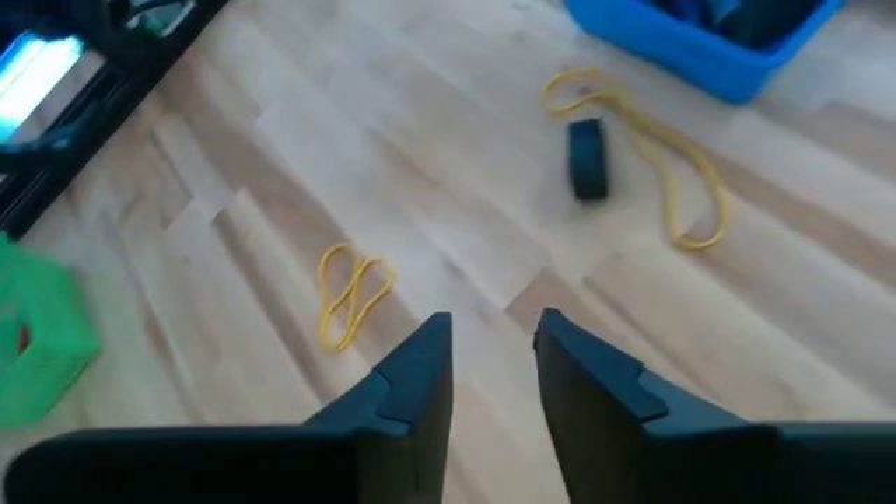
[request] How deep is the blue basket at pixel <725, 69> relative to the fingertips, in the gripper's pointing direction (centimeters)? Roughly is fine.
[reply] 15
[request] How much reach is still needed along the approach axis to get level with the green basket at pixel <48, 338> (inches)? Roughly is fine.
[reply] 8
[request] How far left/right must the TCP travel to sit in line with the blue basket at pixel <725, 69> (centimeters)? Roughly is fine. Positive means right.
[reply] 12
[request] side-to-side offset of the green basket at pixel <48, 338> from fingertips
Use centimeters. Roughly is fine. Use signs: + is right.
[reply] -34
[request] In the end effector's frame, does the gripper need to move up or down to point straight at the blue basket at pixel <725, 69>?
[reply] up
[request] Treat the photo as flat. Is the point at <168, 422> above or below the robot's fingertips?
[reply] below
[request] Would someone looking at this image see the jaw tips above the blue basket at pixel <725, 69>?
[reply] no
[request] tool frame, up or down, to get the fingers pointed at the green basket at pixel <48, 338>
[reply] down
